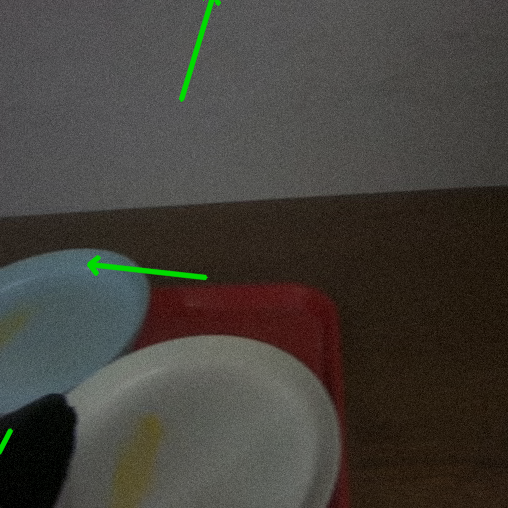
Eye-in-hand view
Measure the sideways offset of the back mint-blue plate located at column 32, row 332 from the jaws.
left by 21.9 cm
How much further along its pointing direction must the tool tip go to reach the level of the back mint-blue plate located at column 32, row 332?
roughly 25.0 cm
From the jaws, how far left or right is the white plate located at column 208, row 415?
left by 5.5 cm
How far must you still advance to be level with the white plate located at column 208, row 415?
roughly 16.0 cm
